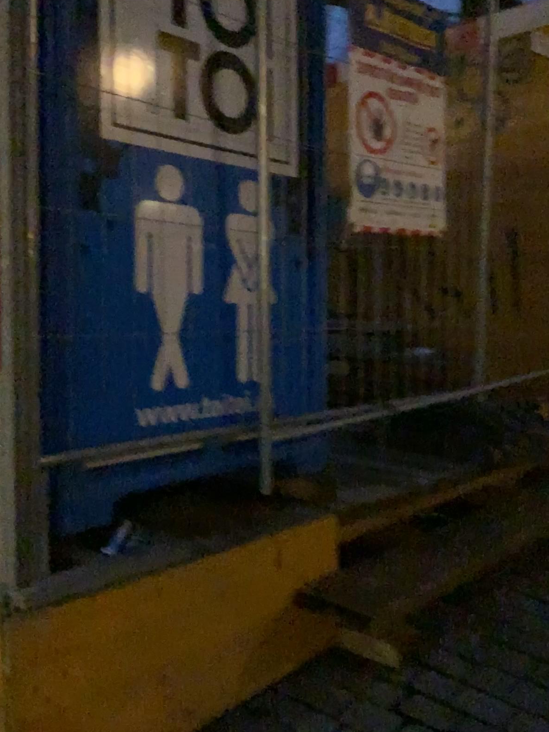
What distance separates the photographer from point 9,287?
169cm

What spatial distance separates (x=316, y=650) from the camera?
2.40 meters

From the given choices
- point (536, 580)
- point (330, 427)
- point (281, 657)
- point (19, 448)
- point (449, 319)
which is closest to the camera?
point (19, 448)

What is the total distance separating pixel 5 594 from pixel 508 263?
10.1 ft

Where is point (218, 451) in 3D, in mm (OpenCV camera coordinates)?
(-174, 267, 2342)

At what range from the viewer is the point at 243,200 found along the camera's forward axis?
2.29 metres

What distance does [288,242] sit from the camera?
7.93ft

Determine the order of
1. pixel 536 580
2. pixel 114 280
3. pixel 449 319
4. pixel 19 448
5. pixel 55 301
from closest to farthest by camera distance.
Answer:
pixel 19 448
pixel 55 301
pixel 114 280
pixel 536 580
pixel 449 319

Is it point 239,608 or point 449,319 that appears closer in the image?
point 239,608

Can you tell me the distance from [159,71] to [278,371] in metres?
0.99

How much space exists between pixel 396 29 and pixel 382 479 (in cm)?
169

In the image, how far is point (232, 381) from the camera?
91.3 inches

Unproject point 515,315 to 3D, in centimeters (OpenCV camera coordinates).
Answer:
(127, -27, 391)

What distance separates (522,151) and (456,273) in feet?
2.47

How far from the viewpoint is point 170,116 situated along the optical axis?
2.06 m

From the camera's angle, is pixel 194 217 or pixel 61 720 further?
pixel 194 217

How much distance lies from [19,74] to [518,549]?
2.48 m

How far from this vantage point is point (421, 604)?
2.38 meters

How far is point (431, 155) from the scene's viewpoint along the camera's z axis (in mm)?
2906

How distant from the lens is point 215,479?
8.75 ft

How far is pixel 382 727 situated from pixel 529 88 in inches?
122

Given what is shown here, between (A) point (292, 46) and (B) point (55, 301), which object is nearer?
(B) point (55, 301)

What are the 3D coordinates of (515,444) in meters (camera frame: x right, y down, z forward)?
(1.03, 0.33, 3.20)
